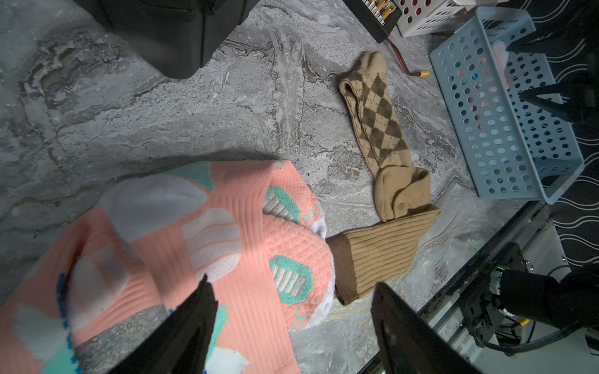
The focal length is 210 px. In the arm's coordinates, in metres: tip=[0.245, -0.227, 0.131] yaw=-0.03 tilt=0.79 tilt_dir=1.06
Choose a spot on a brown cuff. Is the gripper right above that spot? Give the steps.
Brown cuff: pixel (344, 267)
Going straight down, the gripper lands at: (248, 261)
Error right in the picture ≈ 0.115 m
Error up in the picture ≈ -0.017 m
Picture right, in the arm's axes = (cos(yaw), sin(yaw)) = (cos(-0.03), sin(-0.03)) = (1.000, -0.030)
Picture up, in the arm's axes = (-sin(yaw), cos(yaw)) = (0.030, 1.000)
Move = error right * picture right + error up * picture up = 0.115 * (1.000, -0.030) + (-0.017) * (0.030, 1.000) = (0.114, -0.020) m
New position = tip + move = (0.245, -0.227) + (0.114, -0.020) = (0.359, -0.247) m
Length of the move = sqrt(0.114^2 + (-0.020)^2) = 0.116 m
Lined up (within 0.02 m)? 0.116 >= 0.02, so no
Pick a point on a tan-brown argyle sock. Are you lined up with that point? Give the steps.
Tan-brown argyle sock: pixel (379, 117)
Going straight down, the gripper lands at: (248, 261)
Error right in the picture ≈ 0.181 m
Error up in the picture ≈ 0.169 m
Picture right, in the arm's axes = (cos(yaw), sin(yaw)) = (cos(-0.03), sin(-0.03)) = (1.000, -0.030)
Picture up, in the arm's axes = (-sin(yaw), cos(yaw)) = (0.030, 1.000)
Move = error right * picture right + error up * picture up = 0.181 * (1.000, -0.030) + 0.169 * (0.030, 1.000) = (0.186, 0.164) m
New position = tip + move = (0.245, -0.227) + (0.186, 0.164) = (0.431, -0.063) m
Length of the move = sqrt(0.186^2 + 0.164^2) = 0.248 m
Lined up (within 0.02 m)? 0.248 >= 0.02, so no
